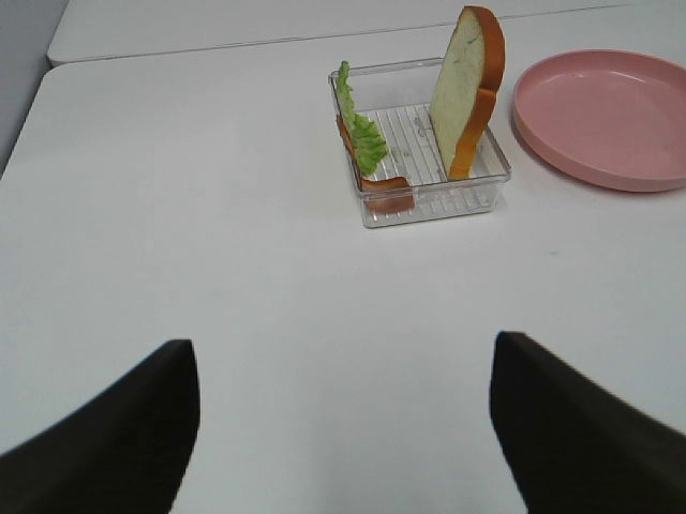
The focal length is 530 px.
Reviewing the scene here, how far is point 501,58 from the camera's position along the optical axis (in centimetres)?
42.8

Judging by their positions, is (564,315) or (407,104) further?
(407,104)

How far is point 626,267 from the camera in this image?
1.444ft

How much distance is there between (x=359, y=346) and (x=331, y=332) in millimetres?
24

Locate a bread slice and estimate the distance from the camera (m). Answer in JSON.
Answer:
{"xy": [464, 97], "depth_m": 0.466}

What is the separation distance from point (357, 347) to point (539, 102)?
0.356 meters

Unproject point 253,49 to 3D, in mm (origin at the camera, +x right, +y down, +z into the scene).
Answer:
(-112, -236, 682)

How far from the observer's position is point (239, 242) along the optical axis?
0.469 m

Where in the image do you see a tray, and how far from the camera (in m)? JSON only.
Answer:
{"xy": [430, 205], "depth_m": 0.462}

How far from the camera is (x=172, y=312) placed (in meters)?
0.423

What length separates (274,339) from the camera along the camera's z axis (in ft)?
1.325

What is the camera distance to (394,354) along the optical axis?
39.3 cm

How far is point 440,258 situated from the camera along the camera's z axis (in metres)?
0.452

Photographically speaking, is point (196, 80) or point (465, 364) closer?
point (465, 364)

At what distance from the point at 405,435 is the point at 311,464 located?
65mm

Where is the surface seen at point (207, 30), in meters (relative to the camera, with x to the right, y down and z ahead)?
(-0.180, -0.273, 0.716)

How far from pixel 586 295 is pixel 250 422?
27.6 cm

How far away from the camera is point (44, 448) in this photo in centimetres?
7.6
